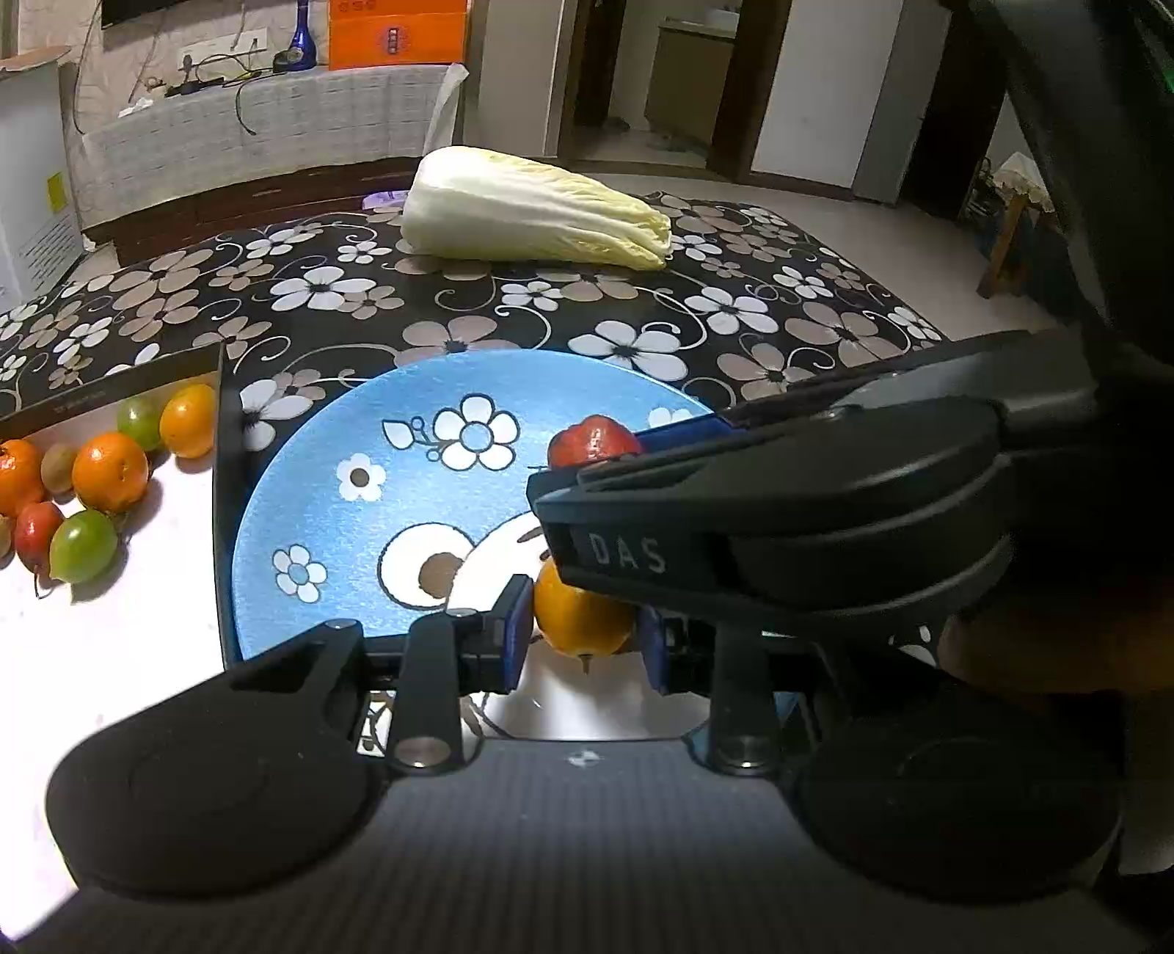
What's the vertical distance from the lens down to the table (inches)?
The lens's height over the table is 7.0 in.
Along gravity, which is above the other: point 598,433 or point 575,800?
The one that's higher is point 575,800.
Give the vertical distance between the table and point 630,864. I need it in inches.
Point 630,864 is 4.7 in above the table.
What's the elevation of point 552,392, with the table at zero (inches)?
Measured up from the table, point 552,392 is at 0.8 in.
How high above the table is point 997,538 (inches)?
Relative to the table, the height of point 997,538 is 5.5 in.
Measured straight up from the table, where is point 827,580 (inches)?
Point 827,580 is 5.1 in above the table.
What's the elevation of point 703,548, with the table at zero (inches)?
Measured up from the table, point 703,548 is at 4.7 in.
